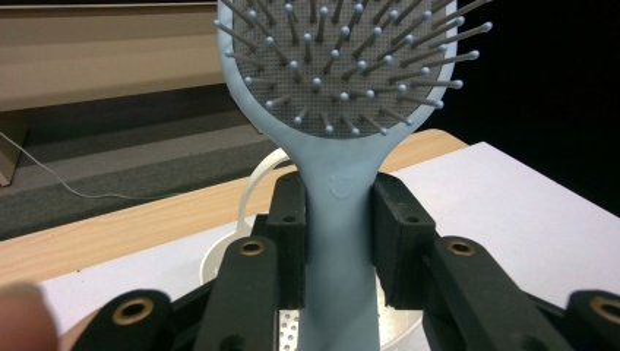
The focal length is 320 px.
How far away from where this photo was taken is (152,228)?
1.239 feet

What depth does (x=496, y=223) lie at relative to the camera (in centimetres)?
39.5

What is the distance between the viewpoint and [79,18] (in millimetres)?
1163

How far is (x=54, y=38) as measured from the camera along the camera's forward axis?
45.50 inches

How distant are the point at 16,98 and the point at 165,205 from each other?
1.24 meters

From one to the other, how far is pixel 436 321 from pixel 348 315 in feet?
0.09

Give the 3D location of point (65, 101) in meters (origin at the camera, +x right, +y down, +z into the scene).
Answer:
(-0.992, -0.301, 1.273)

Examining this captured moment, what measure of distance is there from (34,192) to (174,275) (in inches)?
57.30

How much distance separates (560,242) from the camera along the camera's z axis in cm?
37.7

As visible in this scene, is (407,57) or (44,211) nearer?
(407,57)

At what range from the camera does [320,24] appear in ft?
0.26

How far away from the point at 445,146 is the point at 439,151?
0.078 feet

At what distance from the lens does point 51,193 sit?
1328mm

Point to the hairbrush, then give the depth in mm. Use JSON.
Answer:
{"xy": [339, 110], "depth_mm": 89}

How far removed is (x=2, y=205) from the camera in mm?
1256

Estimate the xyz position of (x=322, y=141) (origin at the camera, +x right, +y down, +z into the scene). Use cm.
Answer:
(0.3, -1.0, 9.0)

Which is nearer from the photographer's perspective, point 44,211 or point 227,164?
point 44,211

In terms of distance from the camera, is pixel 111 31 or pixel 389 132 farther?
pixel 111 31
